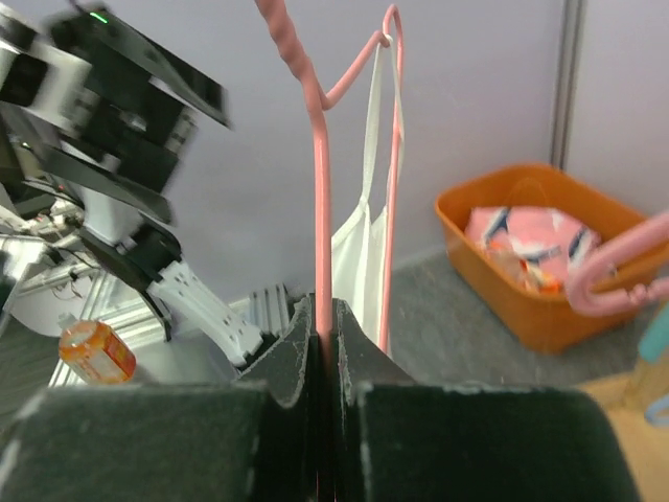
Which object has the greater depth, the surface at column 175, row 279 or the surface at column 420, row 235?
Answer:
the surface at column 420, row 235
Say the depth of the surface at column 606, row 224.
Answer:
29.8 inches
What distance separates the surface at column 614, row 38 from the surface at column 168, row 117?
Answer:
31.3 inches
